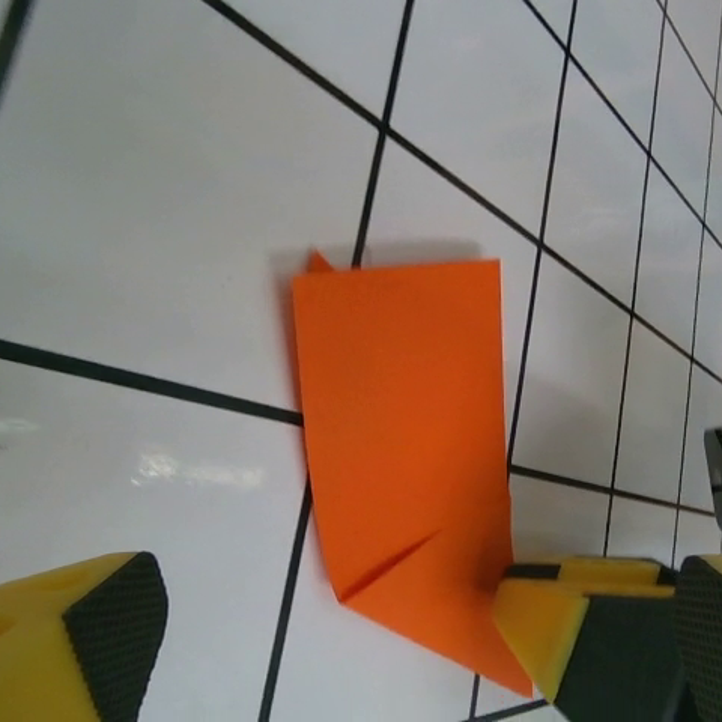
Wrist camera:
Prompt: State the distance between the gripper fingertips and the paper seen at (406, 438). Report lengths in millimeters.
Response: 107 millimetres

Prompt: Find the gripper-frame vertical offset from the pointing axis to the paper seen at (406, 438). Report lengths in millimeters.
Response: 39 millimetres down

